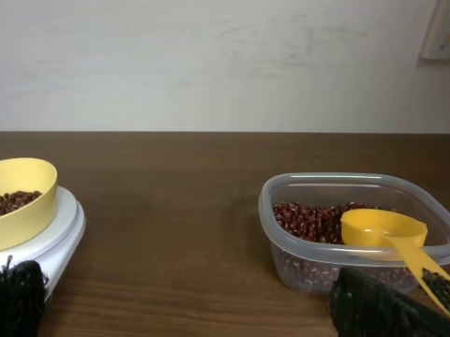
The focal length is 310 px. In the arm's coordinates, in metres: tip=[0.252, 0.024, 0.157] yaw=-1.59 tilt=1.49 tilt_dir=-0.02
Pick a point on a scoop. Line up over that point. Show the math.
Scoop: pixel (397, 241)
Going straight down, the gripper lands: below the picture
Gap right in the picture ≈ 0.156 m
Gap up in the picture ≈ 0.113 m
Picture right, in the arm's axes = (cos(yaw), sin(yaw)) = (cos(-1.59), sin(-1.59)) = (-0.019, -1.000)
Picture up, in the arm's axes = (-sin(yaw), cos(yaw)) = (1.000, -0.019)
Move = gap right × picture right + gap up × picture up = 0.156 × (-0.019, -1.000) + 0.113 × (1.000, -0.019) = (0.110, -0.158) m
Target = tip + move = (0.252, 0.024) + (0.110, -0.158) = (0.362, -0.134) m
Distance to move = √(0.110² + (-0.158)²) = 0.193 m
Lined up already (within 0.02 m)? 0.193 ≥ 0.02, so no
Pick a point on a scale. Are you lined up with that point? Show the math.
Scale: pixel (54, 240)
Going straight down, the gripper lands: below the picture
Gap right in the picture ≈ -0.147 m
Gap up in the picture ≈ 0.169 m
Picture right, in the arm's axes = (cos(yaw), sin(yaw)) = (cos(-1.59), sin(-1.59)) = (-0.019, -1.000)
Picture up, in the arm's axes = (-sin(yaw), cos(yaw)) = (1.000, -0.019)
Move = gap right × picture right + gap up × picture up = -0.147 × (-0.019, -1.000) + 0.169 × (1.000, -0.019) = (0.172, 0.144) m
Target = tip + move = (0.252, 0.024) + (0.172, 0.144) = (0.424, 0.168) m
Distance to move = √(0.172² + 0.144²) = 0.224 m
Lined up (within 0.02 m)? 0.224 ≥ 0.02, so no
